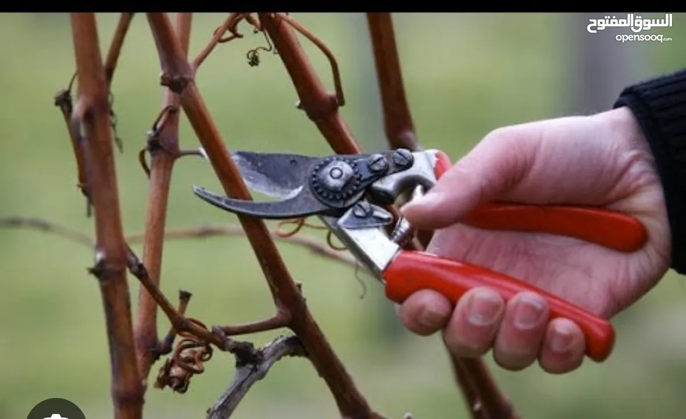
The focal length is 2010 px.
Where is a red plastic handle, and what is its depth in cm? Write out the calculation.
Pixel: (471, 277)
Opposite edges: (391, 265), (613, 332)
Span in pixels = √((613 - 391)² + (332 - 265)²) = 232 px
Physical span ≈ 11.2 cm
Distance = focal length · physical span / span in pixels = 2010 · 11.2 / 232 = 97.0 cm
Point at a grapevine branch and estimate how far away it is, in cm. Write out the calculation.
Pixel: (405, 139)
Opposite edges: (370, 12), (488, 416)
Span in pixels = √((488 - 370)² + (416 - 12)²) = 421 px
Physical span ≈ 22.3 cm
Distance = focal length · physical span / span in pixels = 2010 · 22.3 / 421 = 106.5 cm
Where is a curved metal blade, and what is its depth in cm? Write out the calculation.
Pixel: (268, 208)
Opposite edges: (193, 191), (338, 210)
Span in pixels = √((338 - 193)² + (210 - 191)²) = 146 px
Physical span ≈ 6.9 cm
Distance = focal length · physical span / span in pixels = 2010 · 6.9 / 146 = 95.0 cm
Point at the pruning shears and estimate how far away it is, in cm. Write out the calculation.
Pixel: (385, 252)
Opposite edges: (193, 187), (636, 248)
Span in pixels = √((636 - 193)² + (248 - 187)²) = 447 px
Physical span ≈ 21.8 cm
Distance = focal length · physical span / span in pixels = 2010 · 21.8 / 447 = 98.0 cm
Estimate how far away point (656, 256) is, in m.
1.060
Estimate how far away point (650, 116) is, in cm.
104.9
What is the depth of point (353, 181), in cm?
98.0
